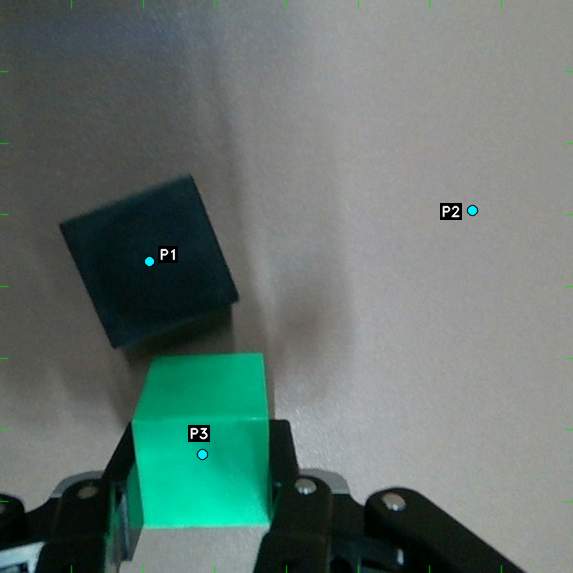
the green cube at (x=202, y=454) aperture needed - 3.4 cm
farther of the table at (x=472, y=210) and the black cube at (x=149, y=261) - the table
